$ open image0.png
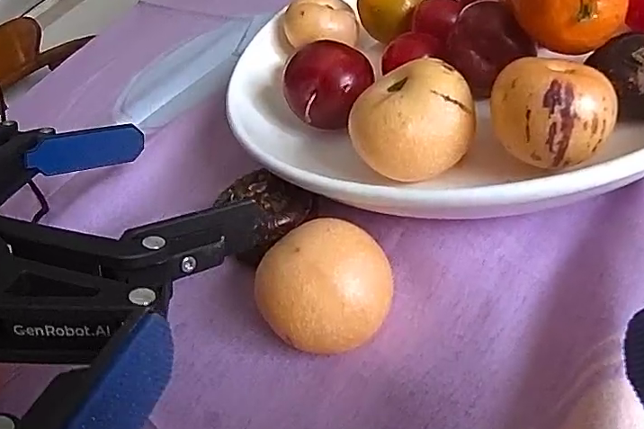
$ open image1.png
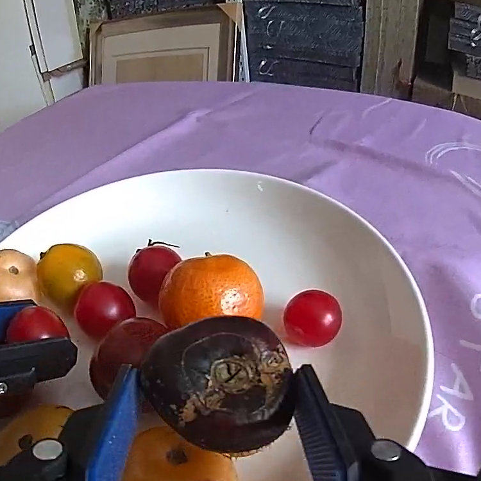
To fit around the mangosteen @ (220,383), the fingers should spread 4.2 centimeters.
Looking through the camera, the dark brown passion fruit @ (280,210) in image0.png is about 20.7 centimeters away.
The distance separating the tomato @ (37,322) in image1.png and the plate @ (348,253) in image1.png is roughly 16.2 centimeters.
